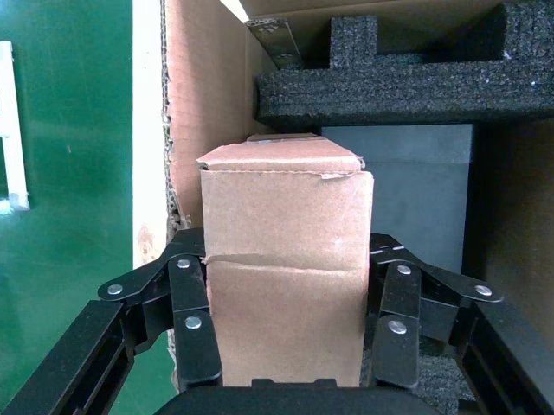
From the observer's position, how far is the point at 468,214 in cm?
45.8

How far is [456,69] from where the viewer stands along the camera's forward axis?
0.297 metres

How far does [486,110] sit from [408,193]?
12.1 centimetres

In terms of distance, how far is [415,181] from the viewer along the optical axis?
401mm

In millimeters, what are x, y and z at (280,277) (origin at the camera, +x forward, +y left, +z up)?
(132, -1, -25)

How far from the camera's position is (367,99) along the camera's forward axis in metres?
0.315

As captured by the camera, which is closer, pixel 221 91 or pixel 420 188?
pixel 221 91

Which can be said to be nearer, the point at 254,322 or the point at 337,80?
the point at 254,322

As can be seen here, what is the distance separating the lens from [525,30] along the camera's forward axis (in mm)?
288

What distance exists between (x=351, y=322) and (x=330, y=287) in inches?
0.60

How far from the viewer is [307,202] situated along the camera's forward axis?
0.126 meters

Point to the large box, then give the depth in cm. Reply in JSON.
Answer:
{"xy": [209, 95], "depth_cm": 24.9}

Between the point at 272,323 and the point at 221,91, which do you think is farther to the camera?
the point at 221,91

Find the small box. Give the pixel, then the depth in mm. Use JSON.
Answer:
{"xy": [286, 267], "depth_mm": 131}

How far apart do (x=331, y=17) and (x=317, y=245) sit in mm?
263

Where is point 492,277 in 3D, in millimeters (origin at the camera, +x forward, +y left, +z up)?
(429, -237, -77)

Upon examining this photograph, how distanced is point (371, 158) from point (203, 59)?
0.719ft

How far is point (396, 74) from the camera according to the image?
12.09 inches

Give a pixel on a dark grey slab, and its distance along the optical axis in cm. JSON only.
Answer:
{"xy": [422, 190], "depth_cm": 40.3}

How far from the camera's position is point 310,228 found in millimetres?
128
